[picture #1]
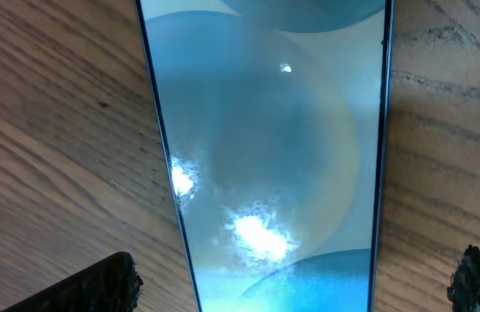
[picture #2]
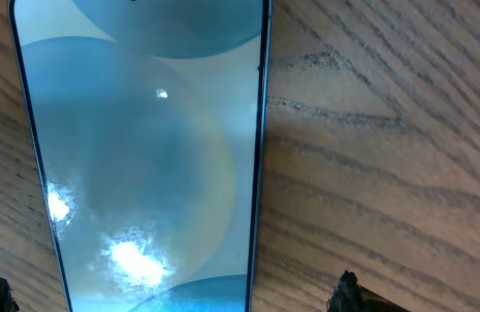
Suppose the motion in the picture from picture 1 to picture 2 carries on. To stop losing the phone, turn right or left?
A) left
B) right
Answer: A) left
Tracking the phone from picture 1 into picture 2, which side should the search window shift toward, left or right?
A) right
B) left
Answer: B) left
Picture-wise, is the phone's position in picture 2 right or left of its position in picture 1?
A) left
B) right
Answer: A) left
